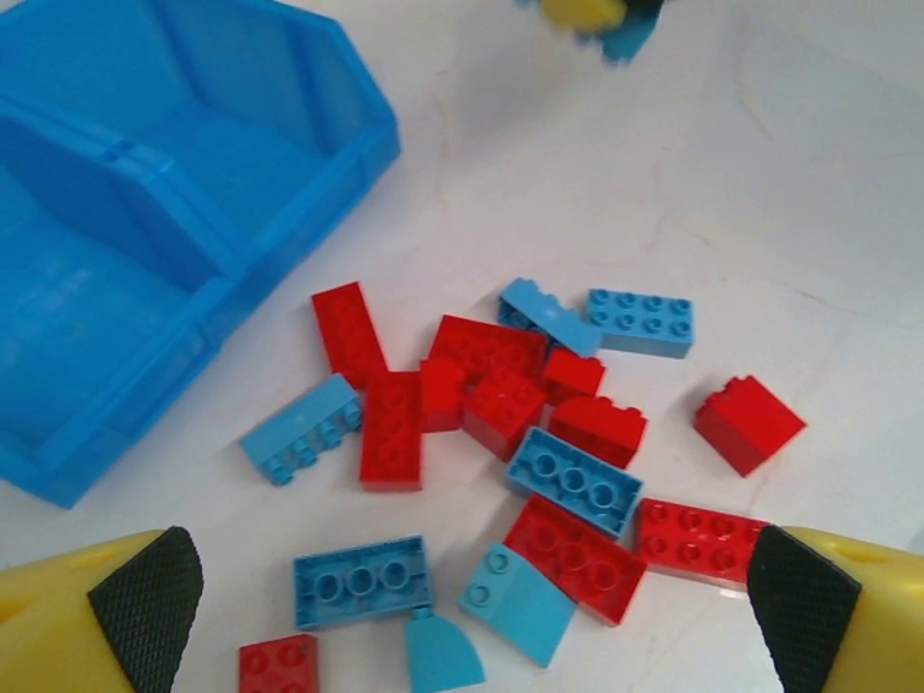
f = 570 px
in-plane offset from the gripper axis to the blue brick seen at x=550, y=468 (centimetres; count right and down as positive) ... [4.3, 11.6]
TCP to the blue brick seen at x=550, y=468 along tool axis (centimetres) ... 17.3
